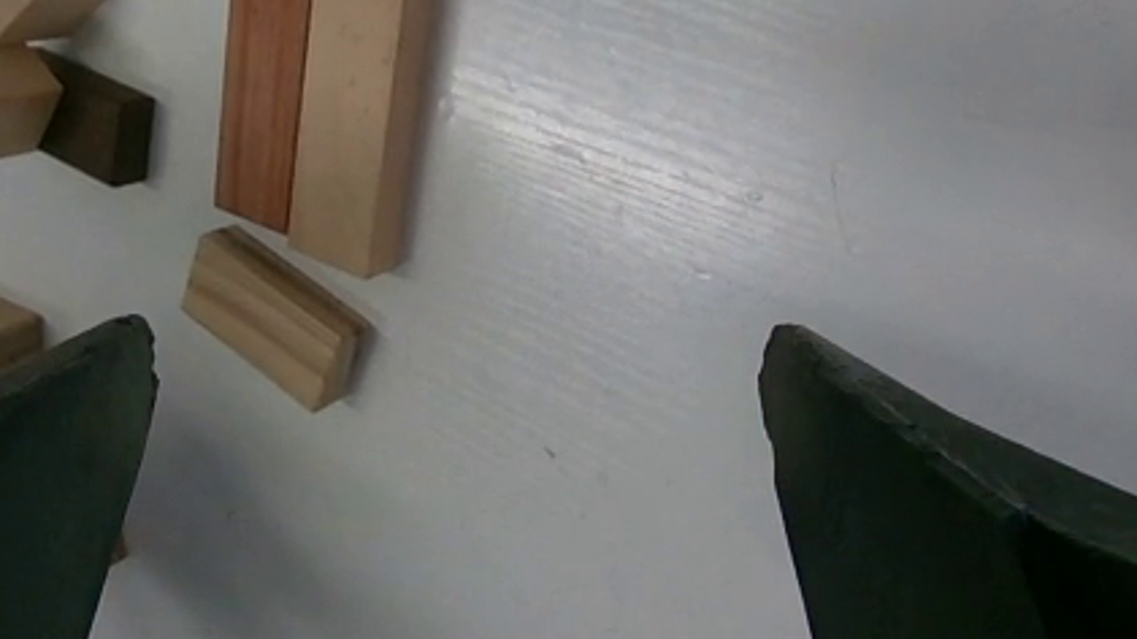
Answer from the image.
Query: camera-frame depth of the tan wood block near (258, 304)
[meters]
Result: 0.320 meters
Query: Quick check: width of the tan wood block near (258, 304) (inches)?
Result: 1.2 inches
